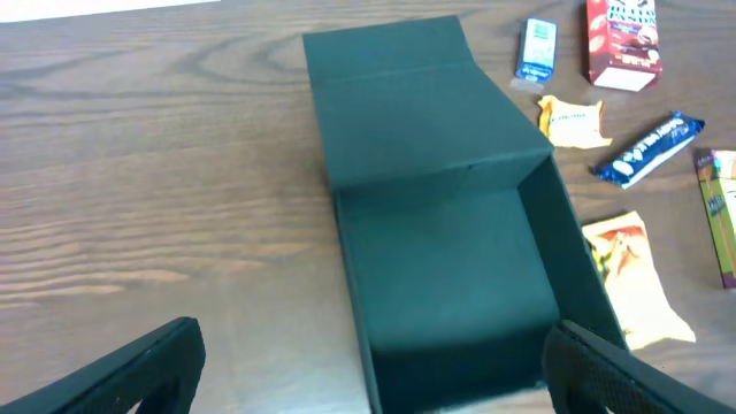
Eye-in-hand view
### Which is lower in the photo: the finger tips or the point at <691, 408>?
The point at <691, 408>.

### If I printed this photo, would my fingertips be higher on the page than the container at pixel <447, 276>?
No.

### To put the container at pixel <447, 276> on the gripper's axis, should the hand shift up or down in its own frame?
Down.

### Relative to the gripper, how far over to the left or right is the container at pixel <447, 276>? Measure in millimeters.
Right: 75 millimeters.

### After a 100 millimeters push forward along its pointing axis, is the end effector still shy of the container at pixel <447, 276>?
Yes.

